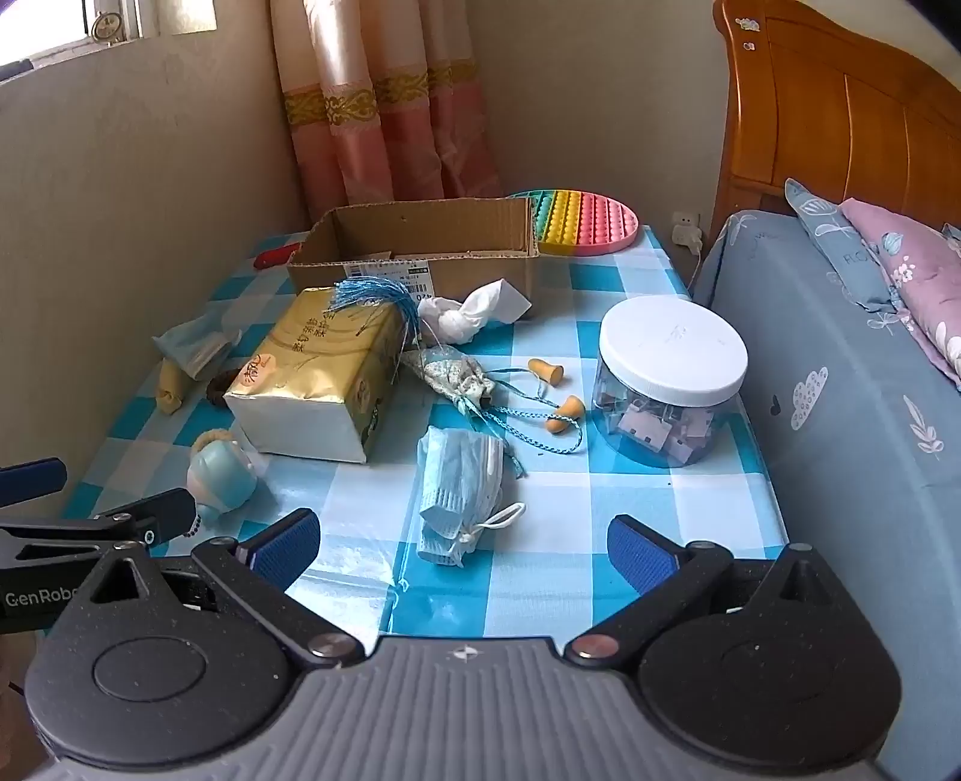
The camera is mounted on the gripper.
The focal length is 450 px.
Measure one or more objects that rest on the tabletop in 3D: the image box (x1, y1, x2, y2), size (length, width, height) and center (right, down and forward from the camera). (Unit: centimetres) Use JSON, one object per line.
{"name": "blue face mask", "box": [418, 427, 523, 566], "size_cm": [7.4, 5.5, 4.3], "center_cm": [-0.9, 5.7, 24.4]}
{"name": "light blue round toy", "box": [186, 430, 258, 523], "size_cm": [8.7, 5.0, 4.5], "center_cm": [-17.6, 4.5, 27.0]}

